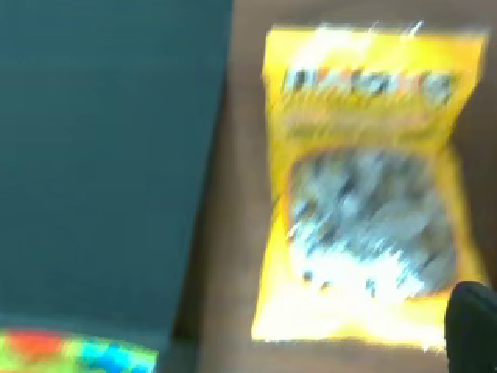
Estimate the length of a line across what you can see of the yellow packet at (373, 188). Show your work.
Physical size ~ 16.6 cm
Edge pixels: (367, 341), (380, 28)
Size in pixels = sqrt((380 - 367)**2 + (341 - 28)**2) = 313 px
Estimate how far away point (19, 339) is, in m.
0.251
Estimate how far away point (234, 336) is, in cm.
26.6
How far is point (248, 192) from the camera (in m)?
0.291
